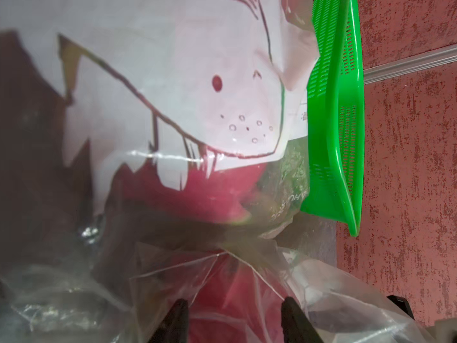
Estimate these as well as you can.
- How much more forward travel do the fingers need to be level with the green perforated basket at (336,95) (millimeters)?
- It's 163 millimeters.
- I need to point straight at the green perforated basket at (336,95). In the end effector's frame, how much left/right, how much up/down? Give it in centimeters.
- It's 9.9 centimeters right and 6.8 centimeters up.
